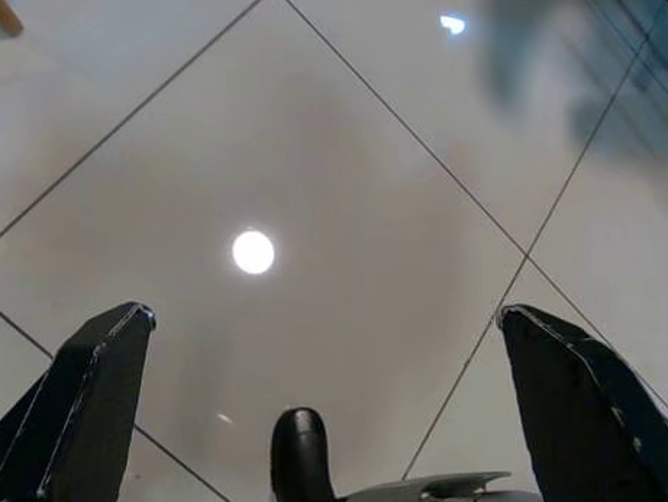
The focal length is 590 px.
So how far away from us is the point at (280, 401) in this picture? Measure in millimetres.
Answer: 773
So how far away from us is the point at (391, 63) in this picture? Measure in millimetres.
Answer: 985
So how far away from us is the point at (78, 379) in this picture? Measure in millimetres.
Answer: 80
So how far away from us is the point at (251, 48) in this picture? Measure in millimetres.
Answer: 873
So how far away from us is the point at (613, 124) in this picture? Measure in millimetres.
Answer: 1222
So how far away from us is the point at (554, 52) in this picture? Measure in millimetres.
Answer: 1178
